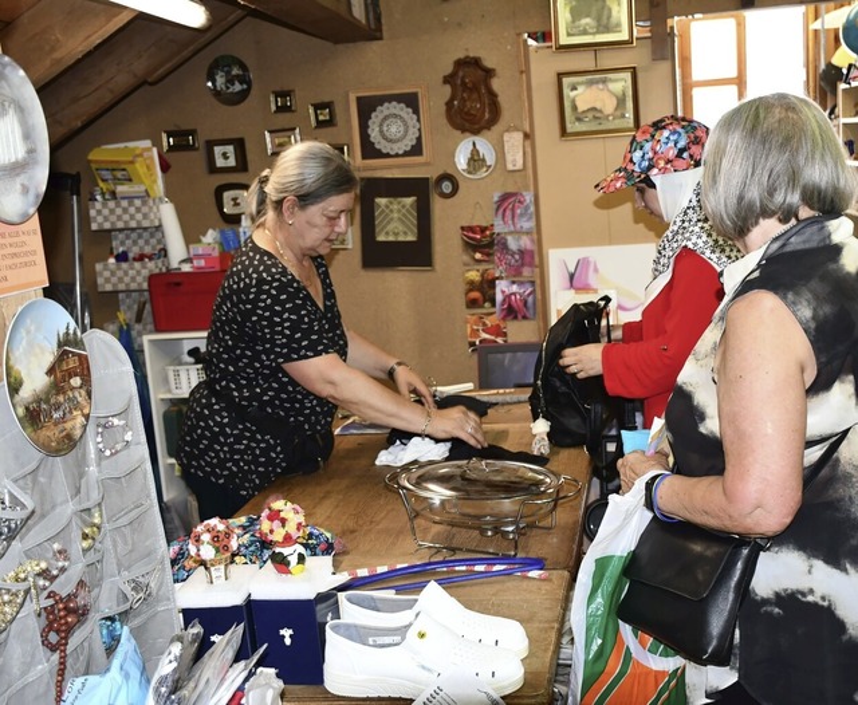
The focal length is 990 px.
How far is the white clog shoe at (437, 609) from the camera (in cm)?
152.6
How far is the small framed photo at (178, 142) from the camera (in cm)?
562.9
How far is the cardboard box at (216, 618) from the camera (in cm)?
153.1
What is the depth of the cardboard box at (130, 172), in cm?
527.0
